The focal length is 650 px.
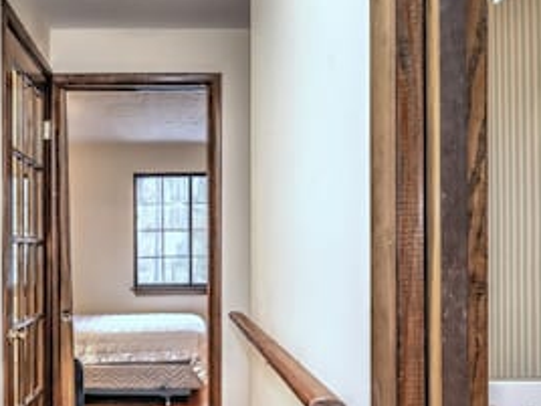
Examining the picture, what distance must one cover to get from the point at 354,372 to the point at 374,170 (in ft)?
1.10

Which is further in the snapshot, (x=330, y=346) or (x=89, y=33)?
(x=89, y=33)

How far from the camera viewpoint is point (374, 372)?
0.86 meters

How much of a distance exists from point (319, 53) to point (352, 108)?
328mm

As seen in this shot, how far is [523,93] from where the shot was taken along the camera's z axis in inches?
64.7

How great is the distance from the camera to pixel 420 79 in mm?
795

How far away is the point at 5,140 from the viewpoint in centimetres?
246

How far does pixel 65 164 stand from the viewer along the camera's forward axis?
338 centimetres

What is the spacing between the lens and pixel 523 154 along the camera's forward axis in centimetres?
163

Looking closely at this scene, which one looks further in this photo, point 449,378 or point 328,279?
point 328,279

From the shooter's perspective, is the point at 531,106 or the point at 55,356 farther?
the point at 55,356

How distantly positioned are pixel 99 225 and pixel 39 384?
442 centimetres

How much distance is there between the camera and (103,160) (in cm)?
733

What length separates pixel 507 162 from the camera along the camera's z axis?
1.60 m

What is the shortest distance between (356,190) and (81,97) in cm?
460

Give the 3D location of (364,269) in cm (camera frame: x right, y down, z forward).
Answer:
(14, 10, 99)

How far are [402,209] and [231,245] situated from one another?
2.64 m

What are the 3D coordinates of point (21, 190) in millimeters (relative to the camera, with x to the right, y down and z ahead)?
(-1073, -47, 2773)

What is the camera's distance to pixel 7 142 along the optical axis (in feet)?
8.12

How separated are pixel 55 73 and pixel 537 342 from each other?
272 centimetres

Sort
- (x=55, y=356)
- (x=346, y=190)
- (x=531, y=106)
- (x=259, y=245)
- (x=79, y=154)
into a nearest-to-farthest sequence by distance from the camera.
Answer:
(x=346, y=190) < (x=531, y=106) < (x=259, y=245) < (x=55, y=356) < (x=79, y=154)

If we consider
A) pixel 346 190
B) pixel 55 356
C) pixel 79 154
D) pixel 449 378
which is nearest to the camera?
pixel 449 378

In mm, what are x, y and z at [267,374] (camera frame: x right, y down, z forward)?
(-11, 559, 2068)
